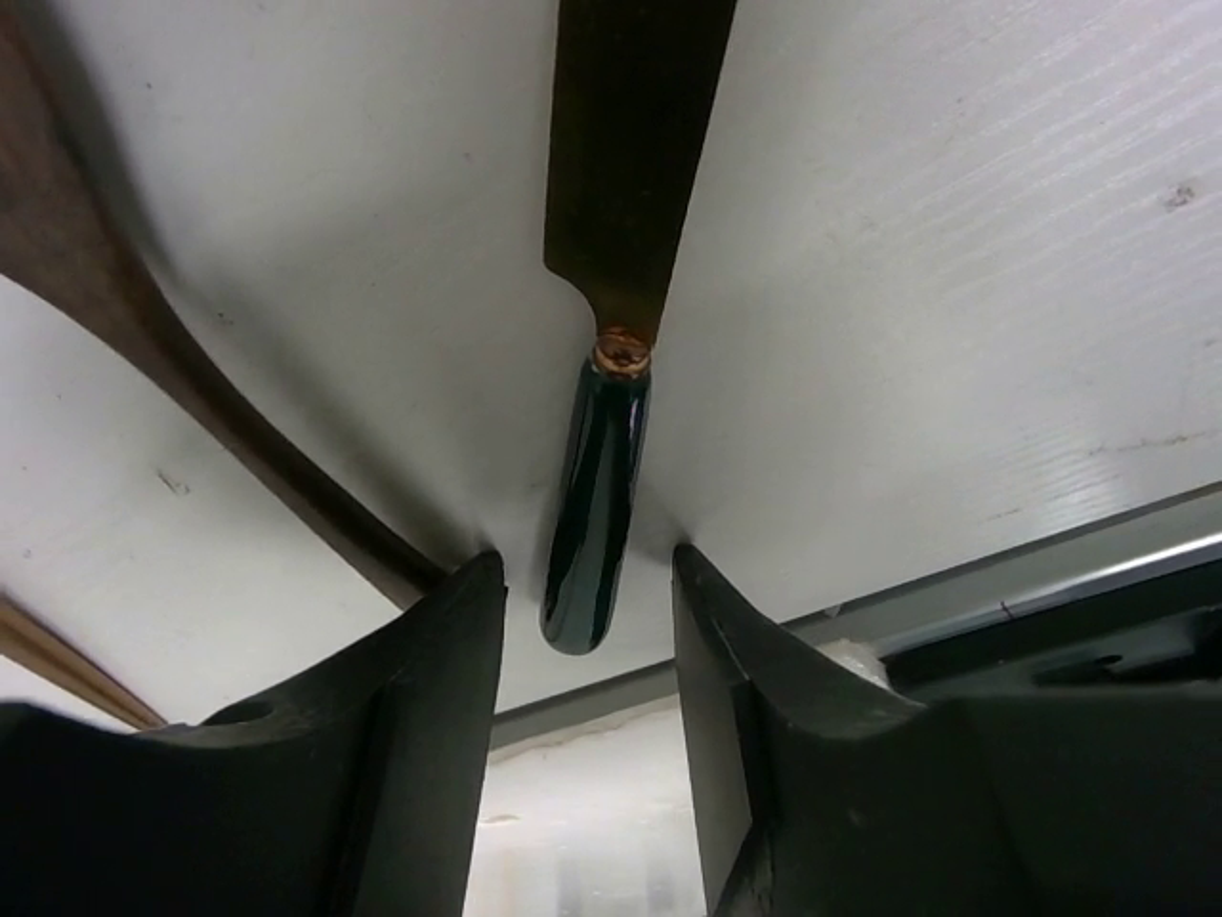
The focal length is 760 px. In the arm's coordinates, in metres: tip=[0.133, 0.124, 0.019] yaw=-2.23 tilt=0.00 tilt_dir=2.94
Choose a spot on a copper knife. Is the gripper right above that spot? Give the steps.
Copper knife: at (592, 501)
Going straight down, the gripper lands at: (588, 561)
Gap right in the picture ≈ 0.002 m
Gap up in the picture ≈ 0.027 m
Picture right, in the arm's axes = (cos(yaw), sin(yaw)) = (cos(-2.23), sin(-2.23)) = (-0.612, -0.790)
Picture up, in the arm's axes = (-sin(yaw), cos(yaw)) = (0.790, -0.612)
Move = gap right * picture right + gap up * picture up = 0.002 * (-0.612, -0.790) + 0.027 * (0.790, -0.612) = (0.020, -0.018) m
Target = tip + move = (0.133, 0.124) + (0.020, -0.018) = (0.153, 0.106) m
Length of the move = sqrt(0.020^2 + (-0.018)^2) = 0.027 m
Lined up (within 0.02 m)? 0.027 >= 0.02, so no
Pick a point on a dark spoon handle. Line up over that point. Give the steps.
Dark spoon handle: at (182, 373)
Going straight down, the gripper lands at: (588, 561)
Gap right in the picture ≈ -0.050 m
Gap up in the picture ≈ 0.060 m
Picture right, in the arm's axes = (cos(yaw), sin(yaw)) = (cos(-2.23), sin(-2.23)) = (-0.612, -0.790)
Picture up, in the arm's axes = (-sin(yaw), cos(yaw)) = (0.790, -0.612)
Move = gap right * picture right + gap up * picture up = -0.050 * (-0.612, -0.790) + 0.060 * (0.790, -0.612) = (0.078, 0.003) m
Target = tip + move = (0.133, 0.124) + (0.078, 0.003) = (0.211, 0.127) m
Length of the move = sqrt(0.078^2 + 0.003^2) = 0.078 m
Lined up to begin with (within 0.02 m)? 0.078 >= 0.02, so no
